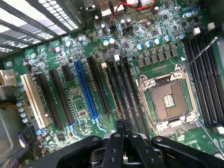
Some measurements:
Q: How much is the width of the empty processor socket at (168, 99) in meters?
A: about 0.048 m
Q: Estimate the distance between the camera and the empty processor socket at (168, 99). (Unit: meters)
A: about 0.212 m
